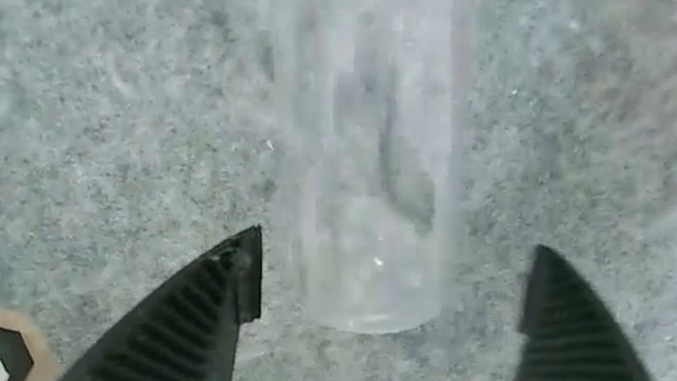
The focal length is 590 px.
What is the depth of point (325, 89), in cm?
15.9
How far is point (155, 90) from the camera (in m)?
0.16
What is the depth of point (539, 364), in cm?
9.0
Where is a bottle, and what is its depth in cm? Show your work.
Pixel: (375, 11)
Edge pixels: (277, 88), (465, 88)
Size in the image = 465 − 277 = 188 px
Actual size ≈ 5.2 cm
Depth = focal length × actual size ÷ size in the image = 590 × 5.2 ÷ 188 = 16.3 cm
